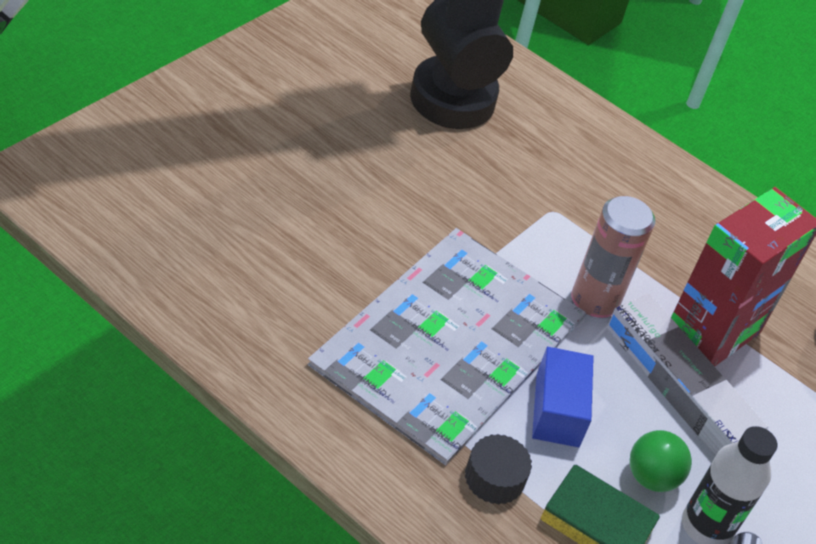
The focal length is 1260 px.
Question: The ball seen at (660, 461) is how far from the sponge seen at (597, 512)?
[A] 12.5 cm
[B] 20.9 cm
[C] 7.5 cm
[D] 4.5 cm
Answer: [C]

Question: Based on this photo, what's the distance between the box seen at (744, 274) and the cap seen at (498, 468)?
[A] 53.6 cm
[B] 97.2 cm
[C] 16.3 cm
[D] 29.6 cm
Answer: [D]

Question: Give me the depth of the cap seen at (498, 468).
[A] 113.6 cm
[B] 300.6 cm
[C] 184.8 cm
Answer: [A]

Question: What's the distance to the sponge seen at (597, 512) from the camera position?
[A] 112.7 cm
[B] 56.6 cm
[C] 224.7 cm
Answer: [A]

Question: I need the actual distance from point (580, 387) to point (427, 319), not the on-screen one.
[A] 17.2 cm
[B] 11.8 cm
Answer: [A]

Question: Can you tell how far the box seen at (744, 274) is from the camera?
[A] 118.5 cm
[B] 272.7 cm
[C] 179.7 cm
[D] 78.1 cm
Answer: [A]

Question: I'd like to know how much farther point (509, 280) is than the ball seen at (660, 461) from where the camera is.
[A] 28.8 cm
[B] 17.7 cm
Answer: [B]

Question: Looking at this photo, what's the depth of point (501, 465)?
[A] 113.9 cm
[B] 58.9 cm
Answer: [A]

